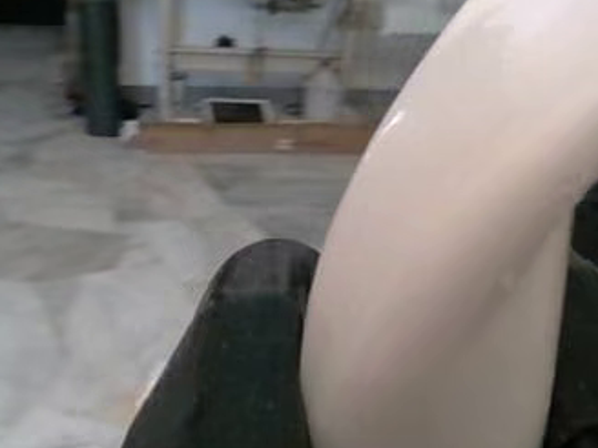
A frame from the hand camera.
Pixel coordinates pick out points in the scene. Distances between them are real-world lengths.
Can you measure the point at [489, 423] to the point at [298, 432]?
1.6 cm

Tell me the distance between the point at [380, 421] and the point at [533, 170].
3.1 cm

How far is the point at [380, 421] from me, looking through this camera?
5.7 cm

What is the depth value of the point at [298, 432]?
6.0 cm

